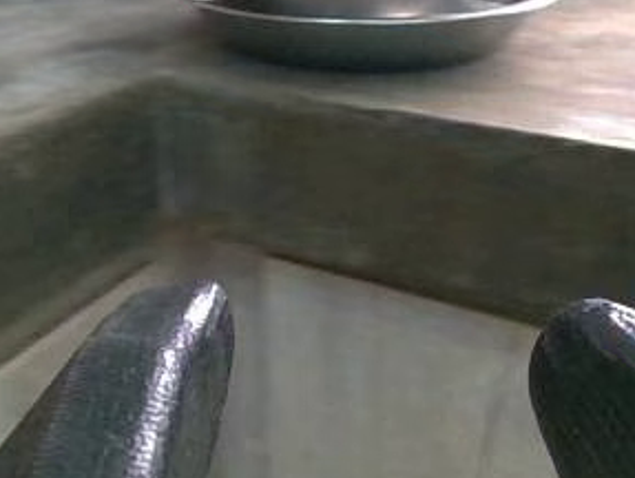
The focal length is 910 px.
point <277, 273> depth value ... 16.7in.
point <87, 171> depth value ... 14.6in.
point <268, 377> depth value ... 18.5in.
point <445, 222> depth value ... 14.0in.
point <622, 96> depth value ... 14.5in.
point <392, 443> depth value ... 17.8in.
